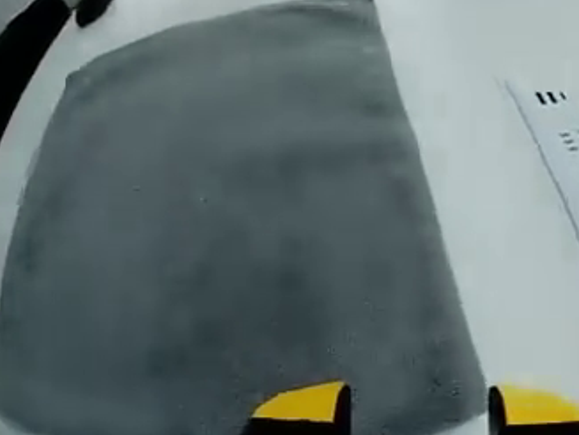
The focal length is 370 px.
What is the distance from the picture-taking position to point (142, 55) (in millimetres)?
342

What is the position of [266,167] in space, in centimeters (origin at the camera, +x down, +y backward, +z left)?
(-3.1, -23.0, 1.5)

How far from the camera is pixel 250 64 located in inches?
11.25

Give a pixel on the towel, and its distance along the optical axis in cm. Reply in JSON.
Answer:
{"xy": [232, 216], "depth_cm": 22.0}

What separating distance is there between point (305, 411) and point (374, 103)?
0.657 ft

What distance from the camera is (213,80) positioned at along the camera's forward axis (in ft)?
0.942

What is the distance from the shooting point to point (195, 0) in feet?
1.253

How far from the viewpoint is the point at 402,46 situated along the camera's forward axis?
0.857 feet

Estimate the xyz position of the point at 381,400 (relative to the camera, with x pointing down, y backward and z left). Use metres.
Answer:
(0.085, -0.155, -0.038)

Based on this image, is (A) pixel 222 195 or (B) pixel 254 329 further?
(A) pixel 222 195

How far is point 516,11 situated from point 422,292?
282mm

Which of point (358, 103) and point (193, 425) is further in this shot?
point (358, 103)

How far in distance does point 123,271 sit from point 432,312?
18.8cm

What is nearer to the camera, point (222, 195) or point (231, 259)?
point (231, 259)

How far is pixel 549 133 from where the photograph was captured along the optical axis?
19.5cm

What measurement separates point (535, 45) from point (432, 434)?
29.7 centimetres

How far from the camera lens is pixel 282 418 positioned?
0.288 feet

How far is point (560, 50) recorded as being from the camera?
0.227m
